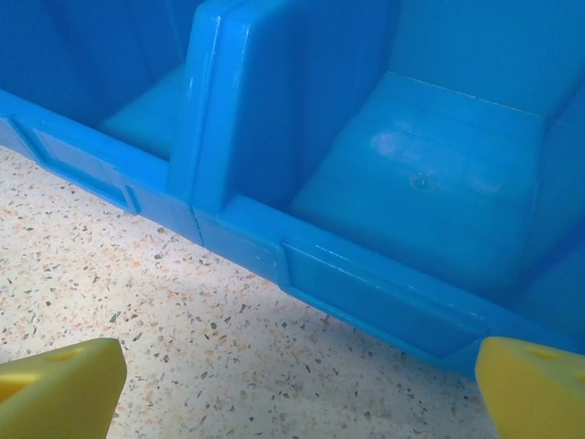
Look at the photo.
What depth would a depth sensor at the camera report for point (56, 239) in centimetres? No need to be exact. 19 cm
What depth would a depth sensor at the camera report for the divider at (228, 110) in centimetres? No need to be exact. 12 cm
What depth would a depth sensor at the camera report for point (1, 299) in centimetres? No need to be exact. 17 cm
